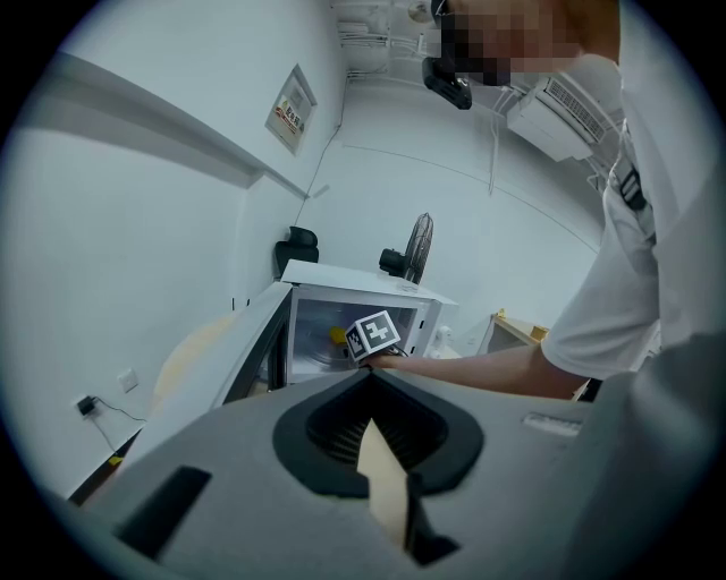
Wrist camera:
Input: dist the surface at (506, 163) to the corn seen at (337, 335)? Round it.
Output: 2.4 metres.
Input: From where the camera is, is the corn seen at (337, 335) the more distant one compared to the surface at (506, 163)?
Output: No.
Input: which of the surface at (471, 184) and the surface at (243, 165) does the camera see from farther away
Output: The surface at (471, 184).
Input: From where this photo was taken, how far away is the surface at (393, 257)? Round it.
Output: 1.2 metres.
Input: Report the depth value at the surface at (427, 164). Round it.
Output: 1.5 metres.
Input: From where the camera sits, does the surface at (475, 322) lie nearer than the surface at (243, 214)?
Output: No.
